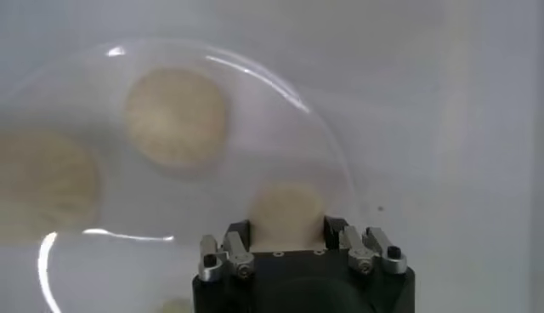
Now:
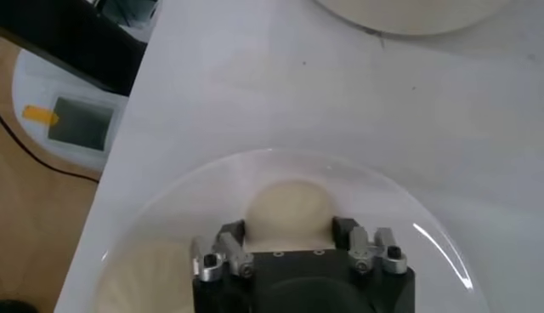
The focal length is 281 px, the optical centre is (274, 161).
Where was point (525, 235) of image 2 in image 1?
[391, 123]
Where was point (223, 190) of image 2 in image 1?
[104, 82]
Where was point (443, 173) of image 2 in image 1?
[326, 72]
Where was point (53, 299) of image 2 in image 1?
out of view
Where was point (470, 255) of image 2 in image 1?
[347, 142]
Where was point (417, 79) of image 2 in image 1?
out of view
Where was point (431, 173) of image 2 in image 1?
[315, 71]
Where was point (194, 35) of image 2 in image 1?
out of view
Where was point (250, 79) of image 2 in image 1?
out of view
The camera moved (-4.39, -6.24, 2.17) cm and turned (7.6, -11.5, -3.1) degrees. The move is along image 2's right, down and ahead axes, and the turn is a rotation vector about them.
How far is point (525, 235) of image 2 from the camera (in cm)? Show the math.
Match in image 1: (391, 123)
Lens distortion: small
With the camera's turn undone = (391, 123) rotated by (-7.6, 11.5, 3.1) degrees = (464, 167)
Parallax in y = 167 - 235 = -68 px
Pixels from centre = 167 - 161 = 6 px
Depth = (focal length * move down - pixels from centre * move ahead) / parallax = (281 * (-6.24) - 6 * 2.17) / (-68) = (-1753.44 - 13.02) / (-68) = -1766.46 / (-68) = 26.0 cm
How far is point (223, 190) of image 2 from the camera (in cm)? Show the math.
Match in image 1: (104, 82)
Lens distortion: small
With the camera's turn undone = (104, 82) rotated by (-7.6, 11.5, 3.1) degrees = (180, 120)
Parallax in y = 120 - 190 = -70 px
Pixels from centre = 120 - 161 = -41 px
Depth = (focal length * move down - pixels from centre * move ahead) / parallax = (281 * (-6.24) - (-41) * 2.17) / (-70) = (-1753.44 - (-88.97)) / (-70) = -1664.47 / (-70) = 23.8 cm
